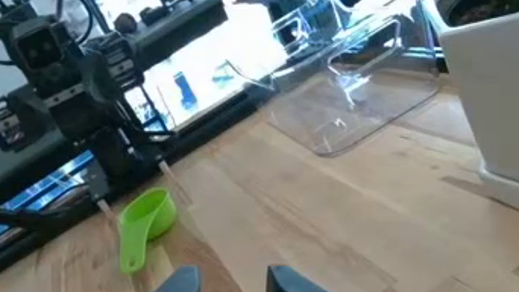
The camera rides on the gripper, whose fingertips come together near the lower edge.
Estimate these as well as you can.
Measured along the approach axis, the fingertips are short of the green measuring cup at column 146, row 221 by 15.6 inches.
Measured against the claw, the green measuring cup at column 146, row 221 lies left.
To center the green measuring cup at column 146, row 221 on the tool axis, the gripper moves 2.4 inches to the left and 6.0 inches down.
